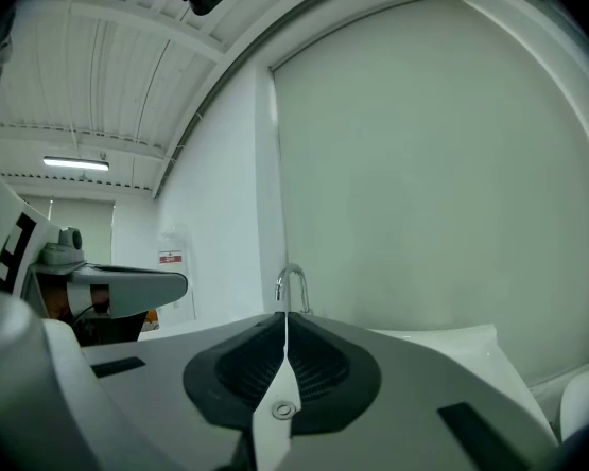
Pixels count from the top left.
viewer distance to the spot at column 150, row 149 (feet): 5.9
viewer distance to the spot at column 182, row 265 (feet): 4.0
viewer distance to the spot at column 177, row 208 (feet): 5.5
viewer distance to the spot at column 156, row 167 (feet): 7.7
viewer distance to the spot at column 197, row 175 (feet): 4.1
